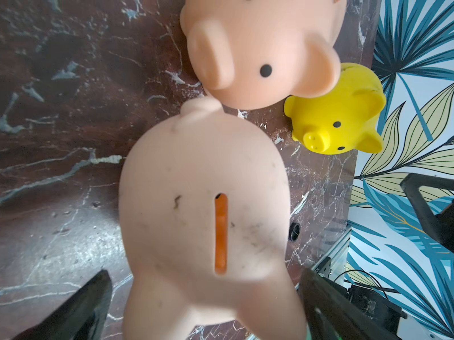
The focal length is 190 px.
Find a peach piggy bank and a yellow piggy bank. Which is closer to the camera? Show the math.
Peach piggy bank: pixel (262, 53), depth ≈ 10.8 cm
Yellow piggy bank: pixel (334, 121), depth ≈ 22.5 cm
Compare the depths: 10.8 < 22.5
Answer: peach piggy bank
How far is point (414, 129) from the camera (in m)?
0.531
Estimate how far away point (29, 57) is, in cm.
10.7
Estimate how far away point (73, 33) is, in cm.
11.7
